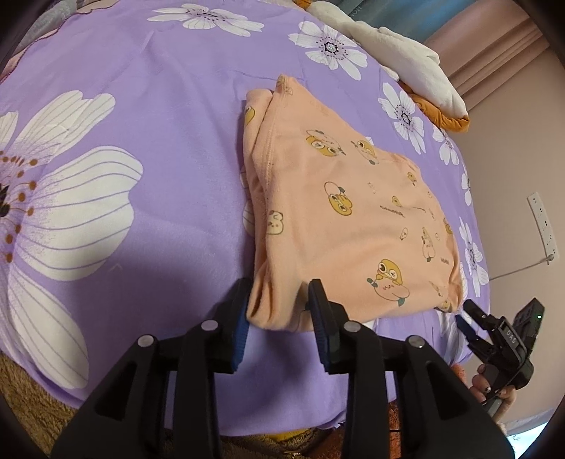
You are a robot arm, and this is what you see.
Would point column 144, row 309 be more than 15 cm from the camera in this shot? No.
Which of point column 201, row 228 and point column 374, row 347 is at the front, depth-wise? Point column 374, row 347.
How far is it from point column 273, row 194 over to point column 144, row 309? 9.5 cm.
